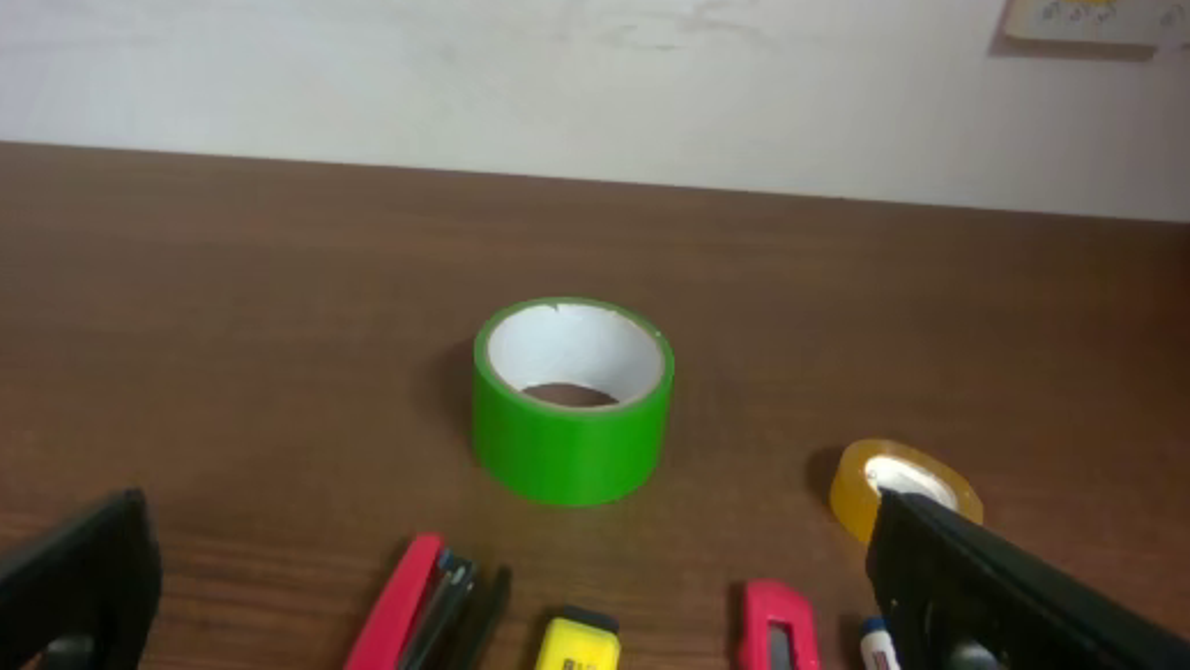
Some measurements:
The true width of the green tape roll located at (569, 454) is 8.0 centimeters.
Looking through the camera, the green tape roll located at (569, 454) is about 30.3 centimeters away.
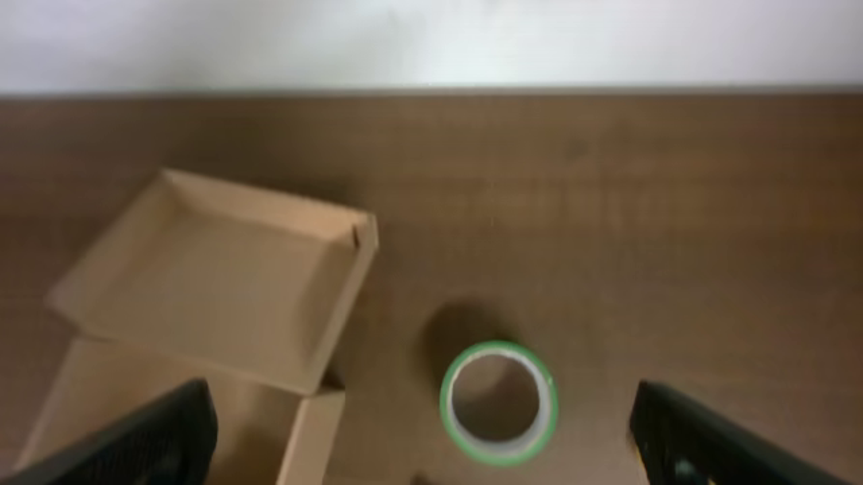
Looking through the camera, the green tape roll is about 33.9 centimeters away.
